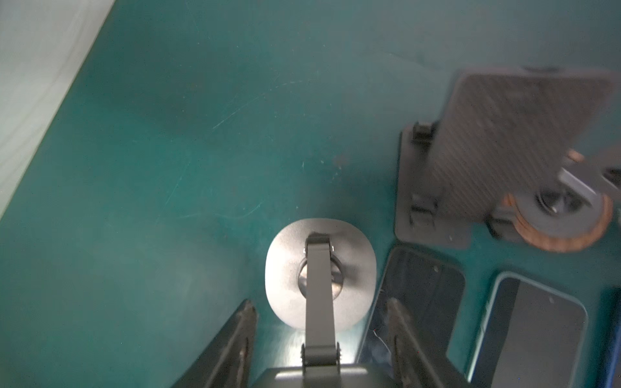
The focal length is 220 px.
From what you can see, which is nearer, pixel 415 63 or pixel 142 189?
pixel 415 63

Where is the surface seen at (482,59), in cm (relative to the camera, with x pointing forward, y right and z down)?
(24.2, 18.0, -13.4)

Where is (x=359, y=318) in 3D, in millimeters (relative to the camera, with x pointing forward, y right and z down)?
(170, 31, 94)

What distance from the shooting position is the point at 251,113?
273 mm

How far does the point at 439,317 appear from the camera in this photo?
20.6 centimetres

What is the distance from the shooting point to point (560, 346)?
7.48 inches

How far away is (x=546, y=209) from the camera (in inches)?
8.21

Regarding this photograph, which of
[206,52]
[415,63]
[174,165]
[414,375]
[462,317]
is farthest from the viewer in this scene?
[206,52]

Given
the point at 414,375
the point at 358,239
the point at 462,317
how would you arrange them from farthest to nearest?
the point at 462,317 > the point at 358,239 > the point at 414,375

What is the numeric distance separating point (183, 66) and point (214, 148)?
0.420 feet

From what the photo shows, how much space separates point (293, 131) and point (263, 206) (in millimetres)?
91

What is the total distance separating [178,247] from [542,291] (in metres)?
0.375

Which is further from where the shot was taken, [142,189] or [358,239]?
[142,189]

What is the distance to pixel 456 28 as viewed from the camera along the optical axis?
0.827 feet

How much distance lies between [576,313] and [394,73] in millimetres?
276

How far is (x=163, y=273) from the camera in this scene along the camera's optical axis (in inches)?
10.10

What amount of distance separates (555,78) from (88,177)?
46.4cm

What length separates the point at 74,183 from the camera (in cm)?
29.6

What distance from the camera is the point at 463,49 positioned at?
0.247 m

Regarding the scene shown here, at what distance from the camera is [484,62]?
24.1 centimetres

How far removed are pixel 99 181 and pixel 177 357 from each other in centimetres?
23.5

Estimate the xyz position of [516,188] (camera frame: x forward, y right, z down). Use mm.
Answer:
(139, 124, 0)

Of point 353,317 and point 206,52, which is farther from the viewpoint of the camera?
point 206,52
